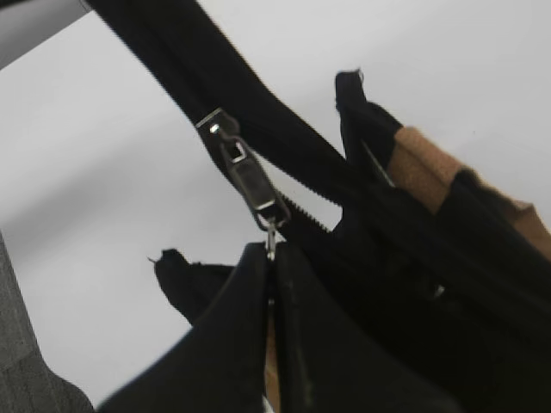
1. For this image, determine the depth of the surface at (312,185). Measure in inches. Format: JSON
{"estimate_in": 4.6}
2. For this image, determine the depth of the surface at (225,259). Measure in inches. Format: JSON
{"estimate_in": 12.6}
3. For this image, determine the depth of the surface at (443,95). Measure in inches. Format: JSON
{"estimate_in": 12.9}
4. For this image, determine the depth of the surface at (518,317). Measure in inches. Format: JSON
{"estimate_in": 4.2}
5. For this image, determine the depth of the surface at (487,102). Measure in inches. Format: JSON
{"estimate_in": 12.4}
